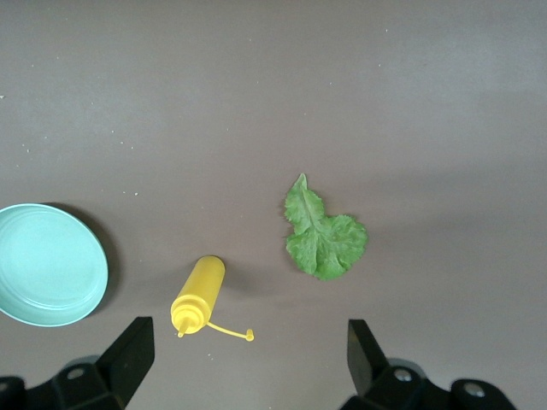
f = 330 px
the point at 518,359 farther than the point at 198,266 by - 9.4 cm.
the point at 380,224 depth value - 51.8 cm.
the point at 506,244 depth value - 53.0 cm.
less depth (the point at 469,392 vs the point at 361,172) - The point at 469,392.
